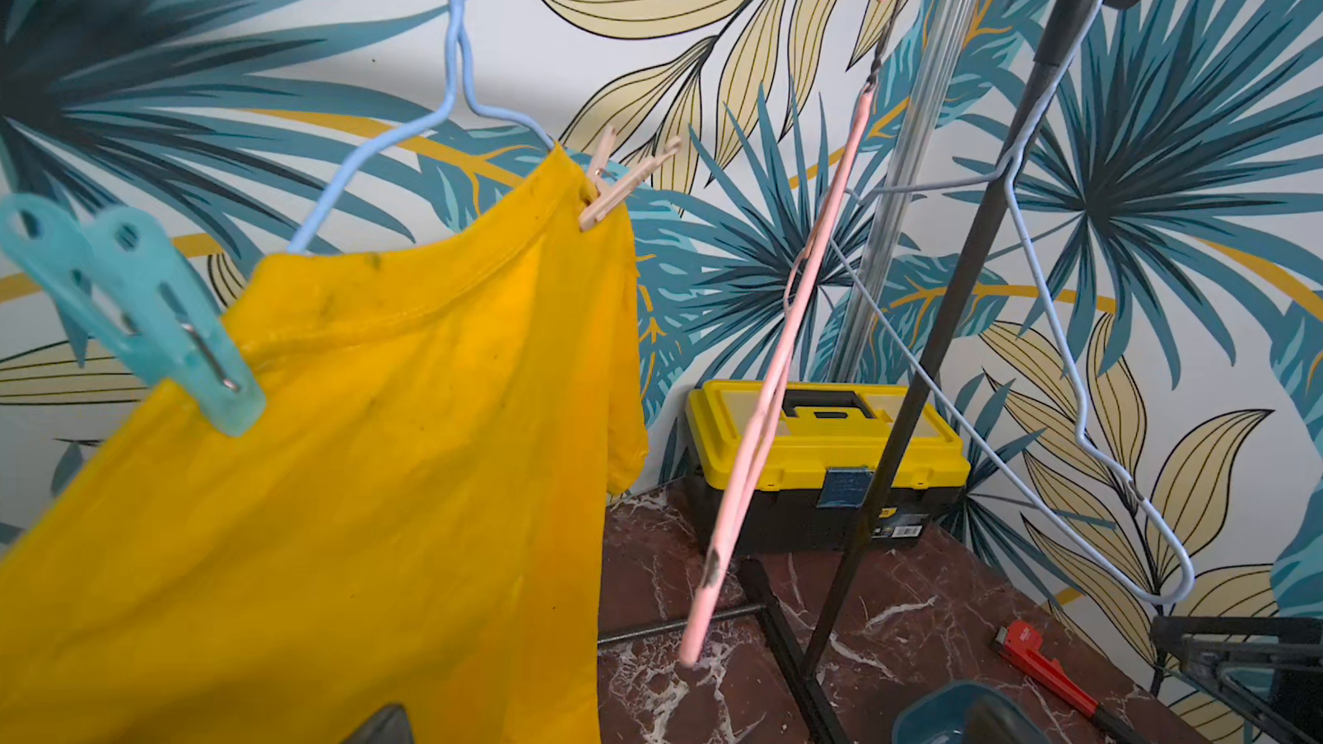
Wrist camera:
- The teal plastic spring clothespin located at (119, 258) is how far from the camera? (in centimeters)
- 9.9 cm.
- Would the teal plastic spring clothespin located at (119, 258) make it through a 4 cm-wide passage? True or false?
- True.
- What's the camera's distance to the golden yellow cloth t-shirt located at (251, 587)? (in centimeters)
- 13.5 cm.
